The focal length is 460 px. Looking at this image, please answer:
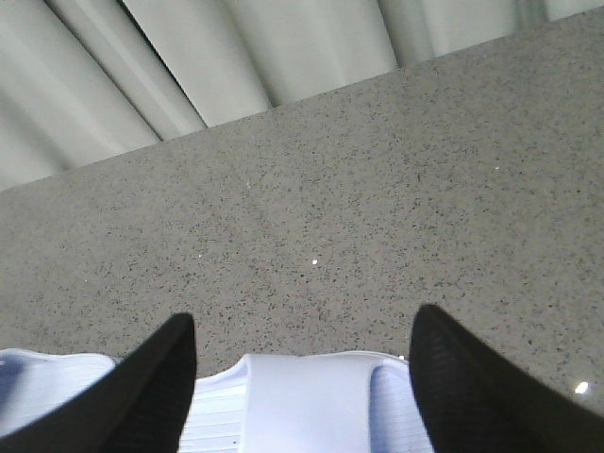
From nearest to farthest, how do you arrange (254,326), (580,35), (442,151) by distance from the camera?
(254,326) → (442,151) → (580,35)

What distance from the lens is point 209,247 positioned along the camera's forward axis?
486 millimetres

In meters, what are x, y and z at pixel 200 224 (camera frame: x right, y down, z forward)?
(-0.117, 0.008, 0.517)

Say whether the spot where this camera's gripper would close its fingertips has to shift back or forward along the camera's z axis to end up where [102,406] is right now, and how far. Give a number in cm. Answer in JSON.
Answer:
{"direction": "back", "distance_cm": 4.3}

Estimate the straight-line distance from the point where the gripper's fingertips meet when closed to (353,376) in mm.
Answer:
192

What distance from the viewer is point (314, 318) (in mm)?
381

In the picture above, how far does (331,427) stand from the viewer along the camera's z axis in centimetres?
27.2

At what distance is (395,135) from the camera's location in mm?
491

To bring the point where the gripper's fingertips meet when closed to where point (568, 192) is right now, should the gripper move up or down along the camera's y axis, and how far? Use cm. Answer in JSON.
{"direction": "up", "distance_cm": 5.1}

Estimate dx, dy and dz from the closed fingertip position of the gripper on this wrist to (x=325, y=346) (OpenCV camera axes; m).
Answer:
(0.015, 0.070, 0.244)

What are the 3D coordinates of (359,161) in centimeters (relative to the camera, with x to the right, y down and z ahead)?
(5.7, -5.8, 48.5)

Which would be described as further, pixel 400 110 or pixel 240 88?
pixel 240 88

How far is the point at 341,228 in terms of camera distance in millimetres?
433

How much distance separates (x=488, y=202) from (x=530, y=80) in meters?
0.16

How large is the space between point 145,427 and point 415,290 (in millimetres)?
307

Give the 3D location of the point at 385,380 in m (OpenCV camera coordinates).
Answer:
(0.053, 0.109, 0.308)

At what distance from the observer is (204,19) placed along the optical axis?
53.4 cm

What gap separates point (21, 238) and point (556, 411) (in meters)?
0.72

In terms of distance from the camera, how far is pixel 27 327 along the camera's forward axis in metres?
0.51

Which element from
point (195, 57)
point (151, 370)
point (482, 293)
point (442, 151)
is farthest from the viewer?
point (195, 57)

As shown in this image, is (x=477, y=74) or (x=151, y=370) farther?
(x=477, y=74)

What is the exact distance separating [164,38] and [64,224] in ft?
0.92

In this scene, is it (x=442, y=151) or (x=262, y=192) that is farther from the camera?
(x=262, y=192)

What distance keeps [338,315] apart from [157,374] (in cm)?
29.9

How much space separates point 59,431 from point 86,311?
0.47 m

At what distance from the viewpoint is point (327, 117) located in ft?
1.83

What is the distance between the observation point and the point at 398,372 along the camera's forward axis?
30.5cm
